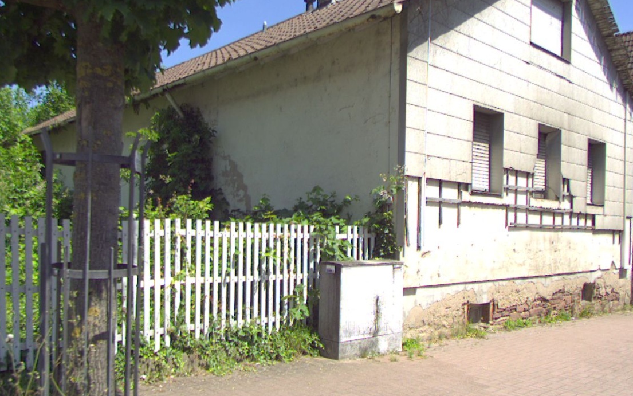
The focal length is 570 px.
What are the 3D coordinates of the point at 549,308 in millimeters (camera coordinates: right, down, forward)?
(4023, 1868, 10373)

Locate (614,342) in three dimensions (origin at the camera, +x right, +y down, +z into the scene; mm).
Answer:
(4159, 1979, 8442)

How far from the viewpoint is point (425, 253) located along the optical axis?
25.0 feet

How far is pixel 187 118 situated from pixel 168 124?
19.1 inches

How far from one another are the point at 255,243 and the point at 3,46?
3.88m

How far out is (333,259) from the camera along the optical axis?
626cm

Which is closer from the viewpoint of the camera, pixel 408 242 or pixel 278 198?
pixel 408 242

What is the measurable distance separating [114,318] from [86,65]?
159 inches

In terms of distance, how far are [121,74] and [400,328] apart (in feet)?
16.1

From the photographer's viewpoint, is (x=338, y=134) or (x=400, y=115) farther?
(x=338, y=134)

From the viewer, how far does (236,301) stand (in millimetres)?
6596

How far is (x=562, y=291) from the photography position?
10.8 metres

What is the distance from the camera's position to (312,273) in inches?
260

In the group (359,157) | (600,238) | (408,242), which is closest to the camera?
(408,242)

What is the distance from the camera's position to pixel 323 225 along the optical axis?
7.91m

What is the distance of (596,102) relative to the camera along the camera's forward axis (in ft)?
38.2

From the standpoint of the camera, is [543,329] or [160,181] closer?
[543,329]

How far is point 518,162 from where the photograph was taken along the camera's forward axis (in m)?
9.42

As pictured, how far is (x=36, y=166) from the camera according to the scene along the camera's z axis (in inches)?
520

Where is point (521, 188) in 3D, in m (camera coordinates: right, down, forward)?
(3.23, -0.12, 9.56)

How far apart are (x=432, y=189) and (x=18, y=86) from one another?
5.77 metres

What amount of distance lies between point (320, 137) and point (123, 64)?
5.94 m

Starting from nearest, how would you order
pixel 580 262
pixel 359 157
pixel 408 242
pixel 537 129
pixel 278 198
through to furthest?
pixel 408 242 → pixel 359 157 → pixel 278 198 → pixel 537 129 → pixel 580 262
